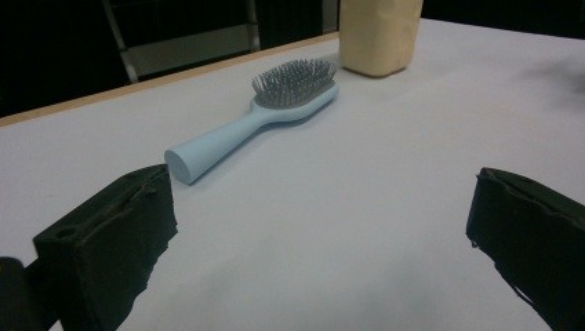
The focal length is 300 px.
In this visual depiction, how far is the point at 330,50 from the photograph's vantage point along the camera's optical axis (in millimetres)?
520

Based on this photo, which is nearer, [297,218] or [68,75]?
[297,218]

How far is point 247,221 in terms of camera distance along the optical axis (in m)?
0.21

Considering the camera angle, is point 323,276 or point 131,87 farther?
point 131,87

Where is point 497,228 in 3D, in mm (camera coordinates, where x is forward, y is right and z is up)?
(81, 56, -17)

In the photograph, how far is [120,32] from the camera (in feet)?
4.89

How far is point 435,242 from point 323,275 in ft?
0.24

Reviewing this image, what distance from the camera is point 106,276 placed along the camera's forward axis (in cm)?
6.2

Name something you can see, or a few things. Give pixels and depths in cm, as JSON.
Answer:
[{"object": "hairbrush", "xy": [255, 124], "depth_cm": 28.4}, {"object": "cup", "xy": [378, 35], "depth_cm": 36.5}]

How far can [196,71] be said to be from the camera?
18.31 inches

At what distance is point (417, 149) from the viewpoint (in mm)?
265

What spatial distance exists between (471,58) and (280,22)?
2.33 meters

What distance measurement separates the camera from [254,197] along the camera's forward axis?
8.83 inches

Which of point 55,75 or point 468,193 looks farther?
point 55,75

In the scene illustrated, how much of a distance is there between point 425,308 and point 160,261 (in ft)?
0.50

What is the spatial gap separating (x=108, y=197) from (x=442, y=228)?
0.624ft

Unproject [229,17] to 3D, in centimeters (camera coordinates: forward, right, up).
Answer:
(192.3, -40.6, 95.9)

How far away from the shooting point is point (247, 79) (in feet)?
1.40
